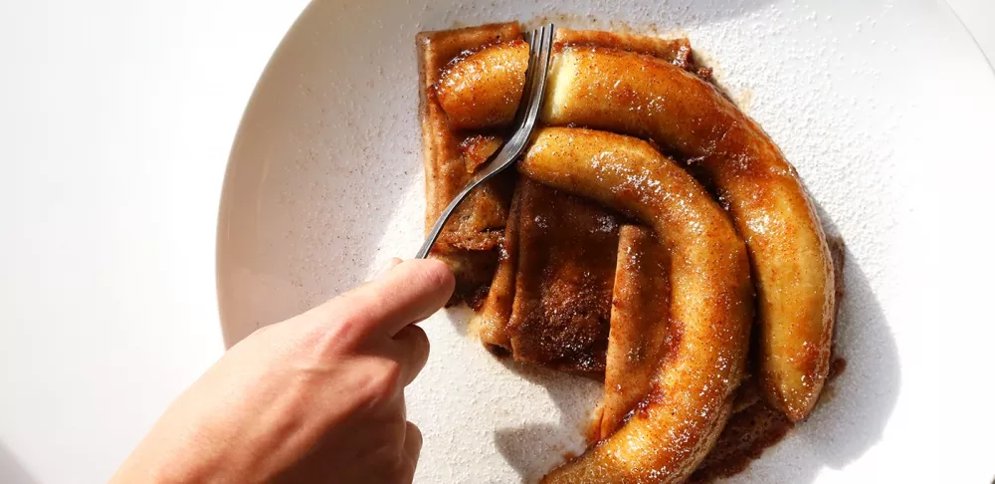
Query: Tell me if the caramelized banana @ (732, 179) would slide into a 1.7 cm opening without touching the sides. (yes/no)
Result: no
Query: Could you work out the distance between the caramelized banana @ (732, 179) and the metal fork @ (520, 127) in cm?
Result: 8.6 cm
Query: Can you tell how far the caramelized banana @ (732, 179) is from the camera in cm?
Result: 31.4 cm
